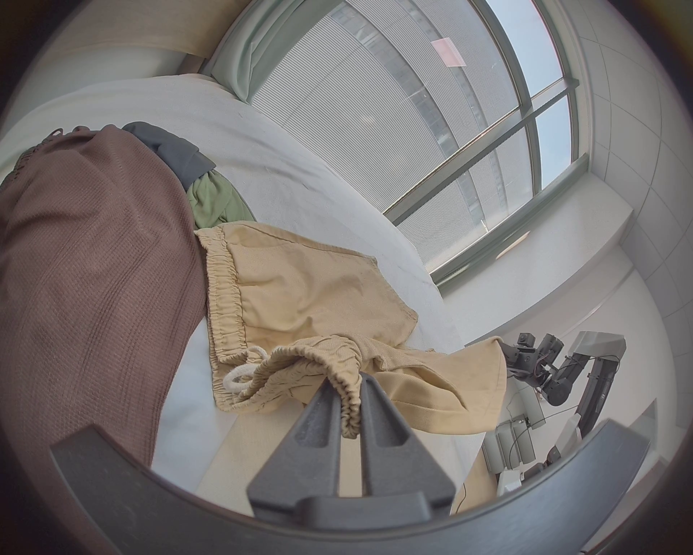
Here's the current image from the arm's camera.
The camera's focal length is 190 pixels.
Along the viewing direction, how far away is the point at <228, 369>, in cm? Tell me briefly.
The point at <228, 369> appears at a camera distance of 13.2 centimeters.
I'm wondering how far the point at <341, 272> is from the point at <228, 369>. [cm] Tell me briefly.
The distance from the point at <228, 369> to the point at <341, 272> is 25.1 centimeters.
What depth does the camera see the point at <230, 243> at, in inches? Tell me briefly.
The range from the camera to the point at <230, 243> is 6.9 inches.
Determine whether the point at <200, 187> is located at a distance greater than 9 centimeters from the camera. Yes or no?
Yes.
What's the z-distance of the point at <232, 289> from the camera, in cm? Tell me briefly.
From where the picture was taken, the point at <232, 289> is about 15.4 centimeters away.
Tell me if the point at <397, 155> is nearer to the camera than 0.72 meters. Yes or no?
No.
